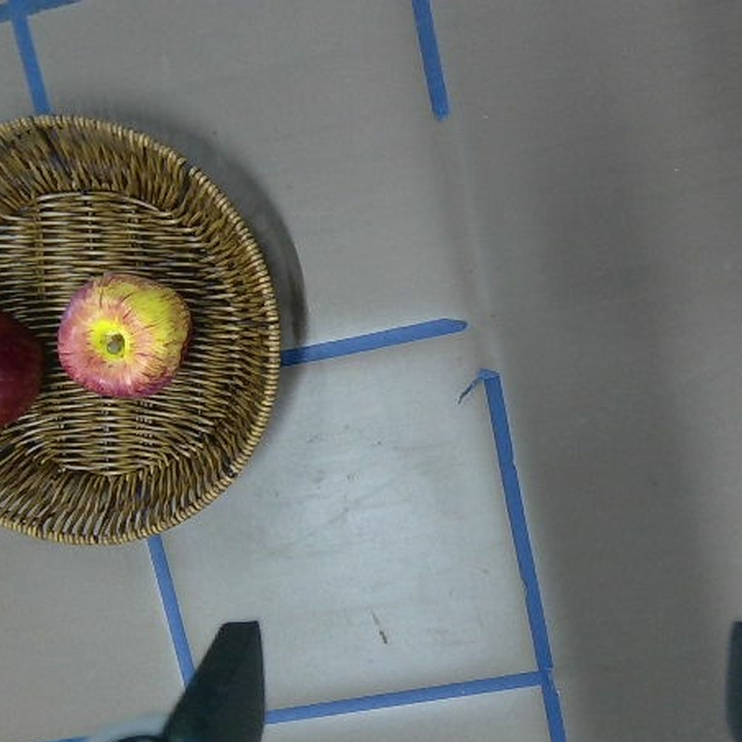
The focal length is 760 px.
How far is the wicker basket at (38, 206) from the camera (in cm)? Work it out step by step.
Physical size ≈ 24.7 cm
Opposite edges: (83, 119), (83, 542)
Size in the image = 542 - 119 = 423 px
Depth = focal length × physical size / size in the image = 760 × 24.7 / 423 = 44.4 cm
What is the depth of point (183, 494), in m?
0.461
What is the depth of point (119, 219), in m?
0.457
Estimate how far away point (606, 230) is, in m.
0.447
